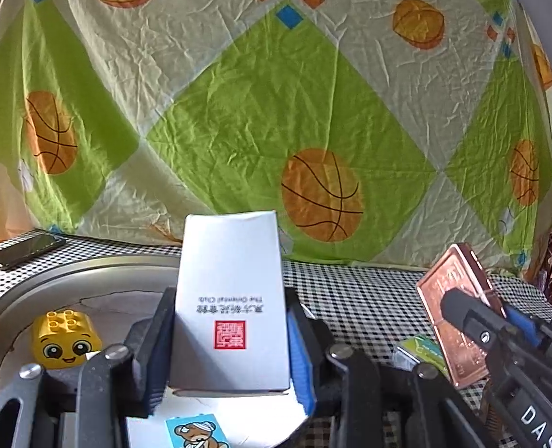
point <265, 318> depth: 10 centimeters
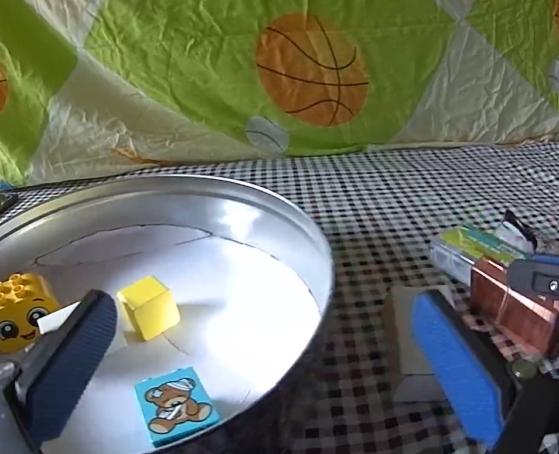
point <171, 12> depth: 38 centimeters
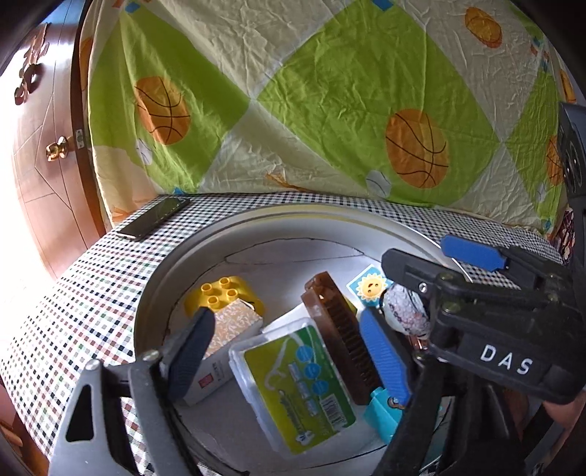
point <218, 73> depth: 31 centimeters
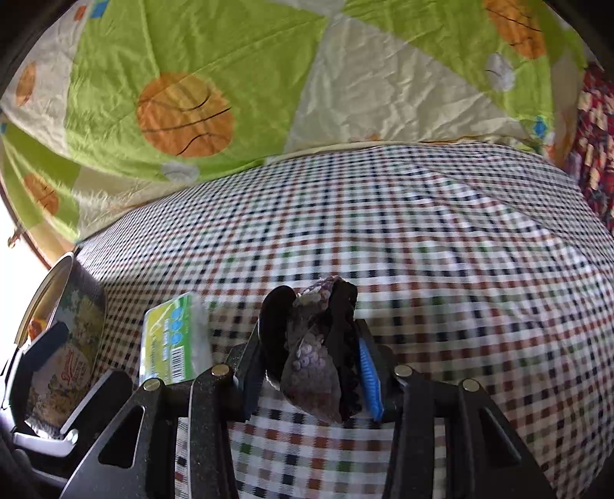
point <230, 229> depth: 25 centimeters
